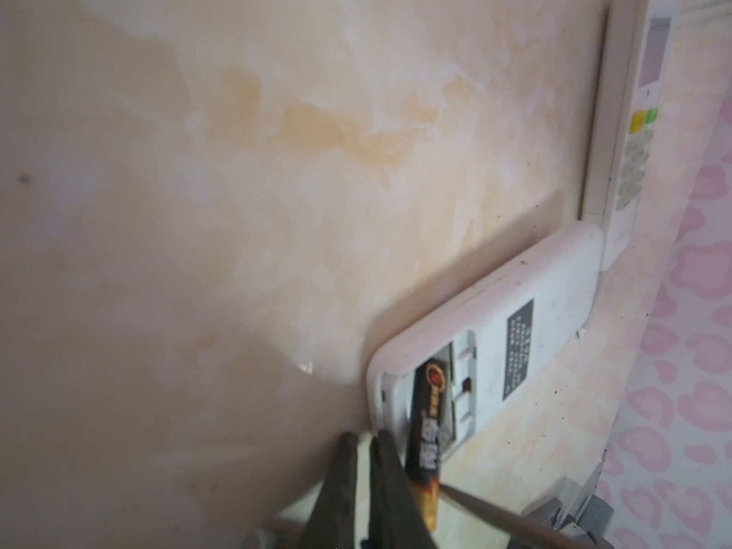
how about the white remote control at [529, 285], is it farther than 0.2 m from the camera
Nope
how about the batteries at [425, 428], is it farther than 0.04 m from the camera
Yep
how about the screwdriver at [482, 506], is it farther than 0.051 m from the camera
Yep
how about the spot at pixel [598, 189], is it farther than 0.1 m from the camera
Yep
